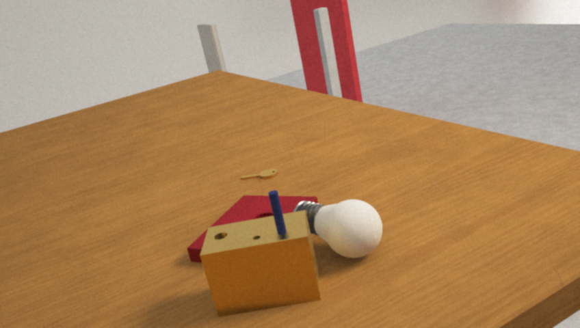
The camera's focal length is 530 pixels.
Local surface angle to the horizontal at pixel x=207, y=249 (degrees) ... 0
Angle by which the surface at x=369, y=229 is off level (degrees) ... 74
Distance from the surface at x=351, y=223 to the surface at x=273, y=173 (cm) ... 22.5
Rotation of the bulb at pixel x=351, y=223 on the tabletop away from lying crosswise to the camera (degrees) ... 44
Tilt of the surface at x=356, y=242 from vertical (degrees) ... 1
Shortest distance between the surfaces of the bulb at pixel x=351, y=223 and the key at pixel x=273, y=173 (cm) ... 14.9
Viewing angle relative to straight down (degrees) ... 69
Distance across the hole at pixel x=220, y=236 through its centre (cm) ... 1.0
